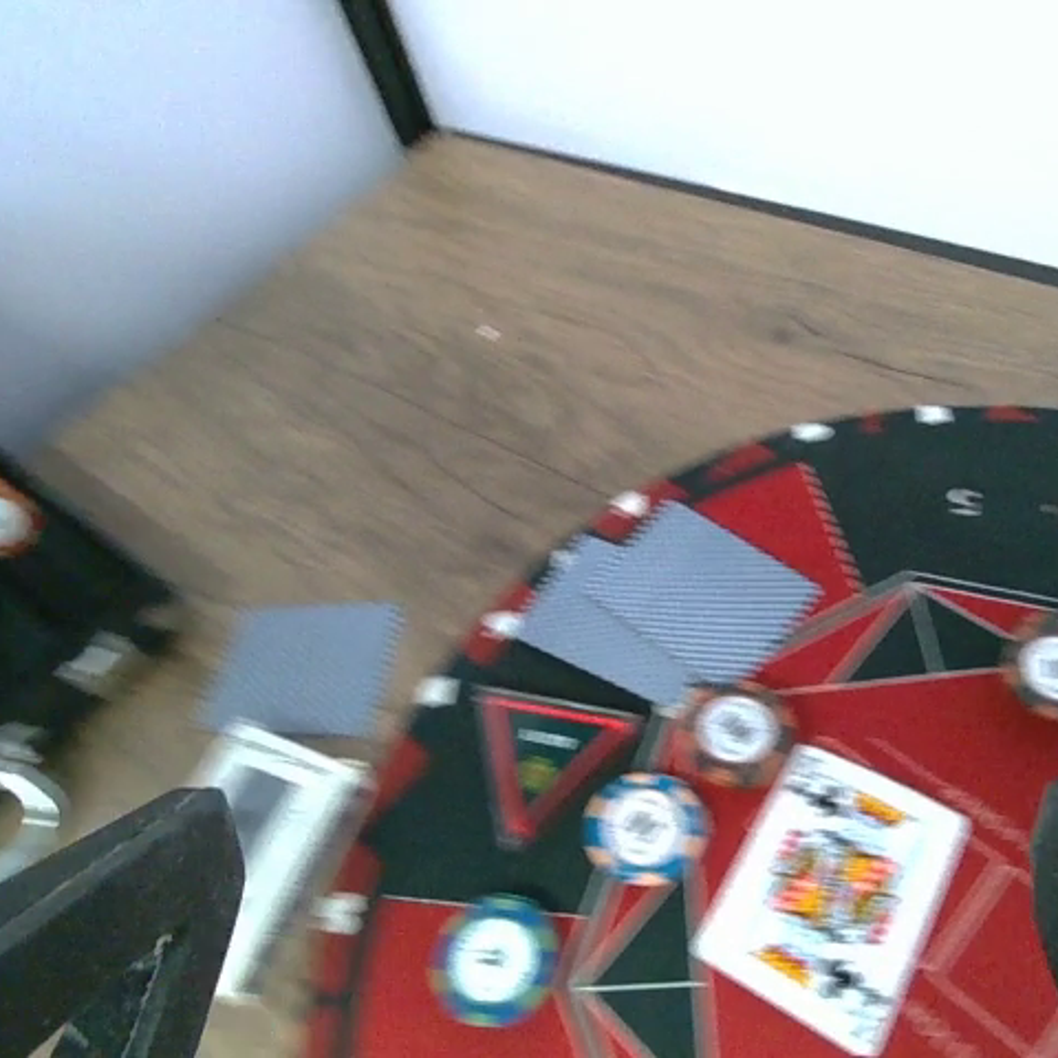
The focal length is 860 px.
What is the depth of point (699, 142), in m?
0.57
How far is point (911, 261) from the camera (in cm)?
48.2
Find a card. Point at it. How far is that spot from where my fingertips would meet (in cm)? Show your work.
Where the fingertips would meet: at (633, 839), depth ≈ 9.5 cm
Card: at (827, 904), depth ≈ 29.1 cm
Ahead = object depth − fingertip depth = 29.1 − 9.5 = 19.6 cm
Right of the fingertips ≈ 6.9 cm
Down from the fingertips ≈ 9.4 cm
Distance = √(ahead² + right² + down²) = √(19.6² + 6.9² + 9.4²) = 22.8 cm
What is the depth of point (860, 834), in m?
0.30
